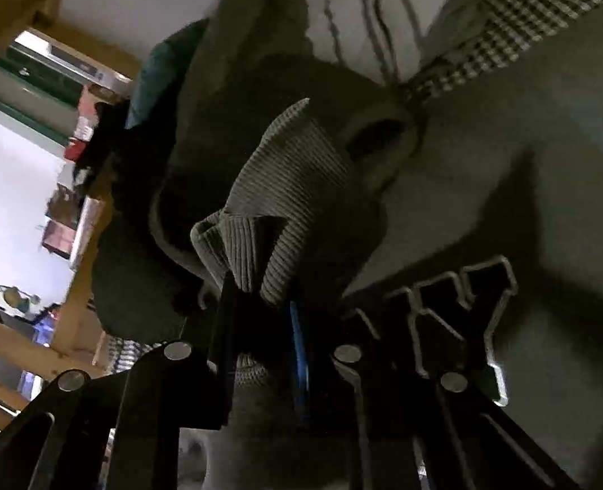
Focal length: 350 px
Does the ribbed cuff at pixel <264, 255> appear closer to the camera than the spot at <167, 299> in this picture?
yes
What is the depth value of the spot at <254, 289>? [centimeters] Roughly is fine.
12 centimeters
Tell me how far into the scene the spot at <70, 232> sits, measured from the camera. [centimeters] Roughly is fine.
151 centimeters
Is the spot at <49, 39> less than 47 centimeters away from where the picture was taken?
no
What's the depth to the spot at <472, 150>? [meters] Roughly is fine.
0.25 meters
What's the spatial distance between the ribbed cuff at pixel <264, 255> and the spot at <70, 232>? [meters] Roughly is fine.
1.83 meters
